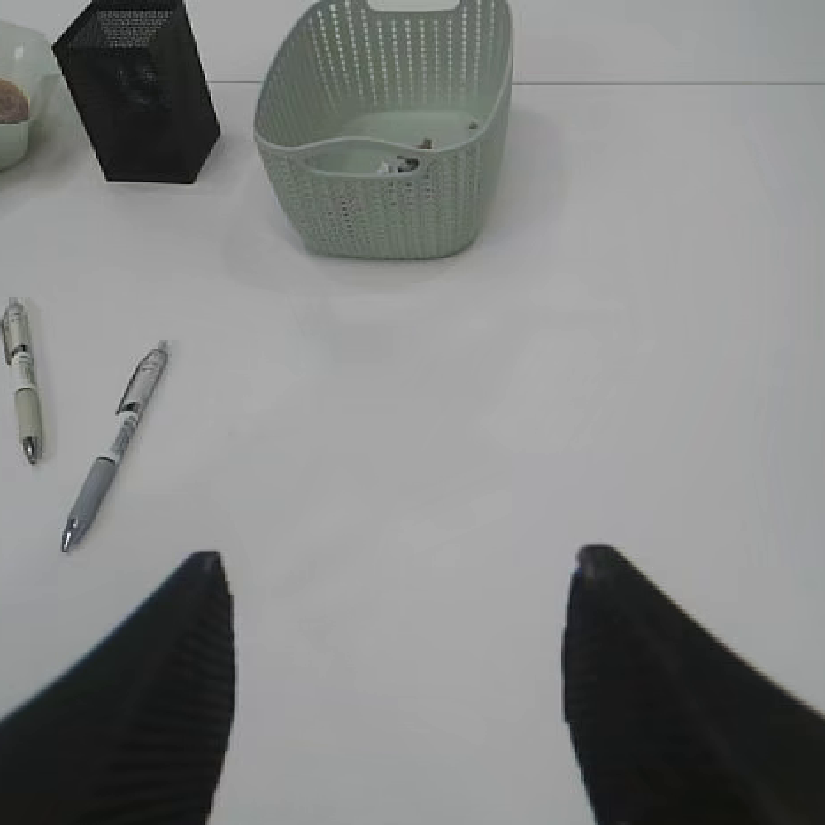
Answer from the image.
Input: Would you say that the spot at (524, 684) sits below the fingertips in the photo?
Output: yes
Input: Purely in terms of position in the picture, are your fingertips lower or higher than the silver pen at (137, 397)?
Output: lower
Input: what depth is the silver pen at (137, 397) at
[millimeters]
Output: 506 mm
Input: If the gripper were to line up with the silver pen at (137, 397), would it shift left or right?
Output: left
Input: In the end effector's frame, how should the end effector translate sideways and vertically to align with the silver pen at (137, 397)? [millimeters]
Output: left 142 mm; down 139 mm
